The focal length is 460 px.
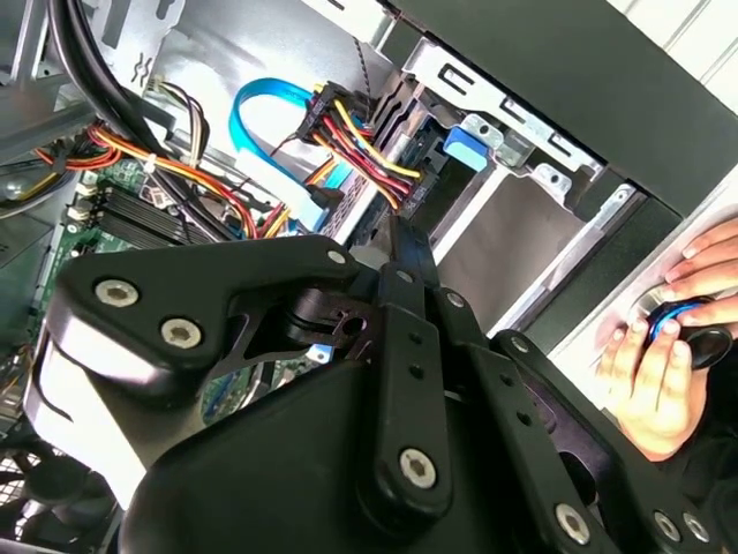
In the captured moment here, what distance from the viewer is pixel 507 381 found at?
0.095 m

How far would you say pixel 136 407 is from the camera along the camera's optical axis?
69 millimetres

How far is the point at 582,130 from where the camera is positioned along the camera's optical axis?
0.508 feet

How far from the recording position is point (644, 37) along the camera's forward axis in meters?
0.141

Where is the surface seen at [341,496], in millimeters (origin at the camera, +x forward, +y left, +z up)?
(63, 4, -31)

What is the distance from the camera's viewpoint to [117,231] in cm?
32.8

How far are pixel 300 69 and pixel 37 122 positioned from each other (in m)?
0.153

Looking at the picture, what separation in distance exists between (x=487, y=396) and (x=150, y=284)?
64 mm

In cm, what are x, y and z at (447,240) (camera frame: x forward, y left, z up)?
(19.5, -3.4, 1.4)

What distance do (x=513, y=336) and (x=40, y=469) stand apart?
368mm

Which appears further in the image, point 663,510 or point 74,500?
point 74,500

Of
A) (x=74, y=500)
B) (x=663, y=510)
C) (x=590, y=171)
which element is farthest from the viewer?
(x=74, y=500)

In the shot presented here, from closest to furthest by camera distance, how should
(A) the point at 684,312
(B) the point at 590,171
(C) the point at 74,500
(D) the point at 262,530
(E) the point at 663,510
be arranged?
(D) the point at 262,530
(E) the point at 663,510
(B) the point at 590,171
(C) the point at 74,500
(A) the point at 684,312

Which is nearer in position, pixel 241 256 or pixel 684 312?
pixel 241 256

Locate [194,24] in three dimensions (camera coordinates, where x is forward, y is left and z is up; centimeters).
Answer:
(28.4, 10.9, 15.7)

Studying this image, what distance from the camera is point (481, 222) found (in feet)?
1.028

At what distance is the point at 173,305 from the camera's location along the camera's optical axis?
0.075m

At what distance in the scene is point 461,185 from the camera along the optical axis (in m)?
0.184

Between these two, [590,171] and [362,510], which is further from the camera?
[590,171]

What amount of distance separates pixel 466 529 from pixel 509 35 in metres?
0.136

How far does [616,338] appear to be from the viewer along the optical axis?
1.385ft

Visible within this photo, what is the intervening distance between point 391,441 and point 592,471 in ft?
0.184

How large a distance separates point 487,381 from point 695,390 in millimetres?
406
